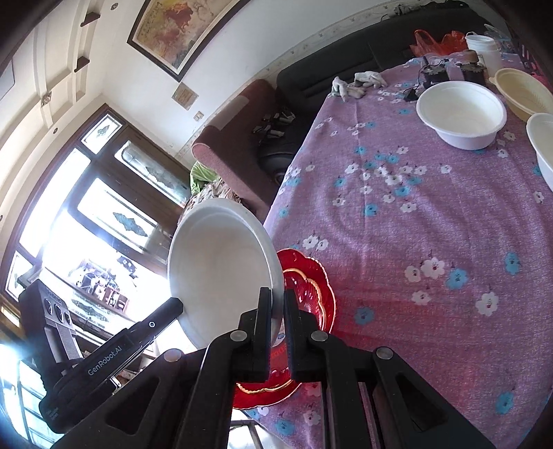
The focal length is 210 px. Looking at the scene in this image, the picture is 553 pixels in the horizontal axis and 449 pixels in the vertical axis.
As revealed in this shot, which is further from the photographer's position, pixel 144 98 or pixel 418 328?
pixel 144 98

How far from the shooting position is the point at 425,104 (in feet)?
0.703

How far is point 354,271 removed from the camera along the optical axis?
0.236 meters

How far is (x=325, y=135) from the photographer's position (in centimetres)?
46.0

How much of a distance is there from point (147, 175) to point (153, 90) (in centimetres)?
128.9

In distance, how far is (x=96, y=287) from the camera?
2362mm

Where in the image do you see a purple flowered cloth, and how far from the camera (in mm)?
[415,225], 208 mm

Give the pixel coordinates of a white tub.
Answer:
(484, 48)

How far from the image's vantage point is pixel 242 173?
138.3 centimetres

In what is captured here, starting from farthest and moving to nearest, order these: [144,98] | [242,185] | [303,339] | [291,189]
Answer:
1. [144,98]
2. [242,185]
3. [291,189]
4. [303,339]

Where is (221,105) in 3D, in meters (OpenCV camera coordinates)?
(-0.576, -1.487, 1.989)

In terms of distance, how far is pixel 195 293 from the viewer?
19.9 cm

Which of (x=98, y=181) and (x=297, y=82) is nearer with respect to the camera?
(x=297, y=82)

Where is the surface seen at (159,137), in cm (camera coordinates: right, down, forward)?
(-178.7, -159.2, 271.7)

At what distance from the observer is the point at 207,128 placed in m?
1.214

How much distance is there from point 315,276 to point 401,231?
0.117 m

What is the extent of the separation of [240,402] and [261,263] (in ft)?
0.504

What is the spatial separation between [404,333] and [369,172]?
246 millimetres

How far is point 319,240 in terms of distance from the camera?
0.304 m
